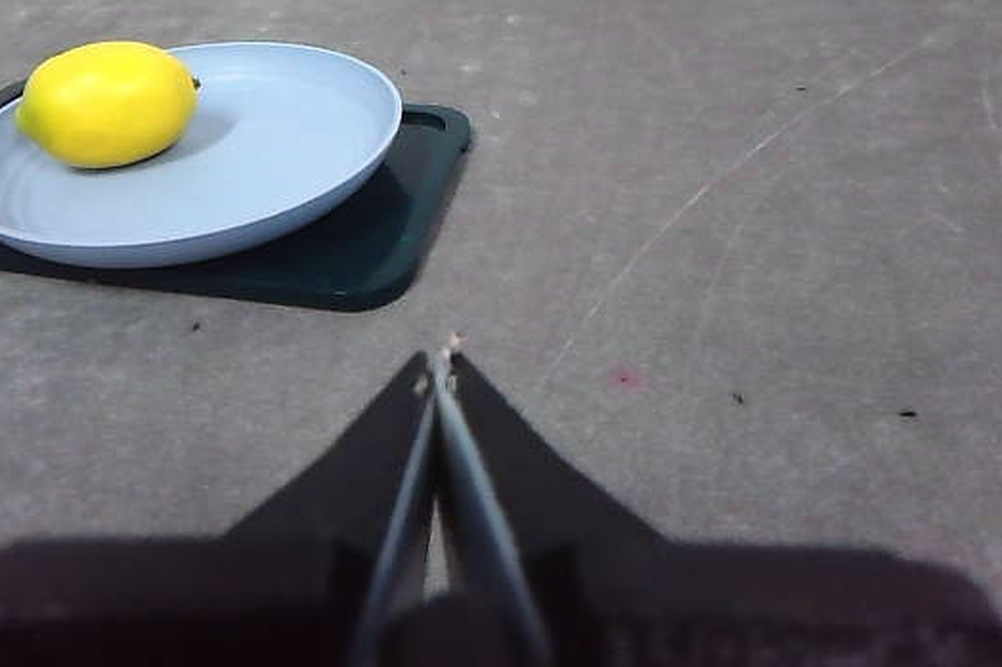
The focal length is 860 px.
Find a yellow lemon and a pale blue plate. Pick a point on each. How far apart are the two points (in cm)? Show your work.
Yellow lemon: pixel (111, 102), depth ≈ 38.4 cm
Pale blue plate: pixel (280, 151), depth ≈ 41.8 cm
Gap in the image plane ≈ 7.1 cm
Depth gap = 41.8 - 38.4 = 3.4 cm
Total distance = √(gap in the image plane² + depth gap²) = √(7.1² + 3.4²) = 7.9 cm
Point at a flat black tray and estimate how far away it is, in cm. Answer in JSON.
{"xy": [364, 253], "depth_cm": 35.6}
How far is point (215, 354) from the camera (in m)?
0.316
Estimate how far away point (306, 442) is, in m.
0.279
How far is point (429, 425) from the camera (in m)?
0.108
